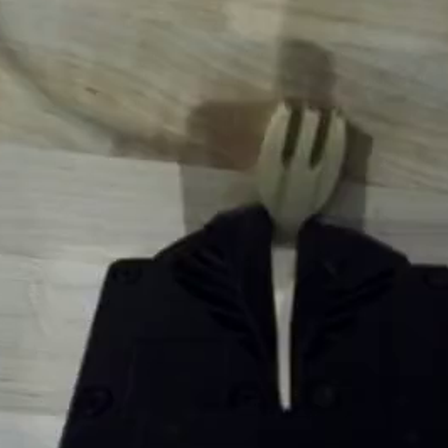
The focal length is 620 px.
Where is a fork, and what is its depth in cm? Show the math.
Position in the image: (297, 159)
Opposite edges: (258, 157), (339, 179)
Span in the image = √((339 - 258)² + (179 - 157)²) = 84 px
True span ≈ 2.8 cm
Depth = focal length · true span / span in the image = 620 · 2.8 / 84 = 20.7 cm
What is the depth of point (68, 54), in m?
0.176
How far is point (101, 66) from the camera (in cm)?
17.7
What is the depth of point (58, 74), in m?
0.179
